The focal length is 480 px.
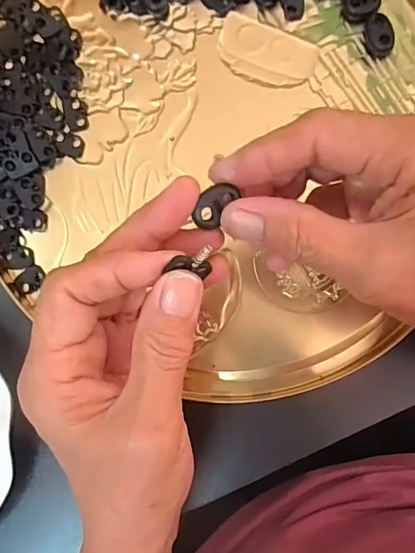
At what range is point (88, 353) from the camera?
0.607 feet

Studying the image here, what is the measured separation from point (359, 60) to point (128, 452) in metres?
0.259

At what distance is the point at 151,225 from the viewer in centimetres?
19.6

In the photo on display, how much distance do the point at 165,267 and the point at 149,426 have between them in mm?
59

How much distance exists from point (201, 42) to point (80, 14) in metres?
0.071

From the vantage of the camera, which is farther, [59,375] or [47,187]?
[47,187]

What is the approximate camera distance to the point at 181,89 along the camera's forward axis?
303 millimetres

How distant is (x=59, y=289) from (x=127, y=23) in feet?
0.658

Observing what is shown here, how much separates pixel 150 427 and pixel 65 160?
0.186 metres

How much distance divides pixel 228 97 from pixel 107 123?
7.2 centimetres

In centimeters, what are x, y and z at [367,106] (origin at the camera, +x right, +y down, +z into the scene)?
(9.7, -9.9, 29.8)

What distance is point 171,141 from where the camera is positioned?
0.298 meters

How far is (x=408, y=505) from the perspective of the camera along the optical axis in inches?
12.43

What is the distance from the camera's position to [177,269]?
0.180 m

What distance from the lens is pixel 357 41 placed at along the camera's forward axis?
300mm

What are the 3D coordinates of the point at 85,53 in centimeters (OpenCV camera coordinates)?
(-6.7, -12.4, 30.9)

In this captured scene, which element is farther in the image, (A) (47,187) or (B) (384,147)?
(A) (47,187)

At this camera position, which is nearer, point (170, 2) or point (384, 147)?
point (384, 147)

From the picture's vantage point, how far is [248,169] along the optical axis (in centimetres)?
19.1

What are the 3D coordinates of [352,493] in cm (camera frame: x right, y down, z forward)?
(11.3, 17.0, 33.9)
